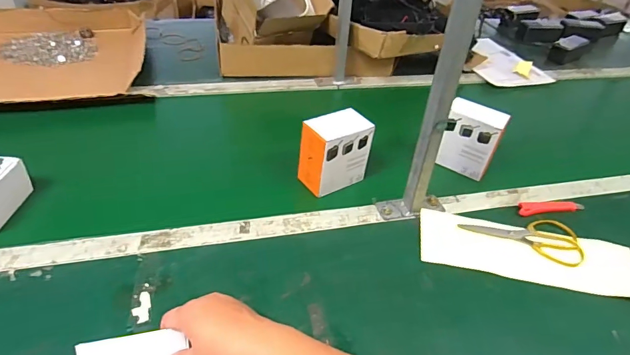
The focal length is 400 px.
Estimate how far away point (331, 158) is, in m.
0.629
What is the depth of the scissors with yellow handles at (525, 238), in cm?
62.7
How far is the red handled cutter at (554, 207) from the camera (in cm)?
67.3
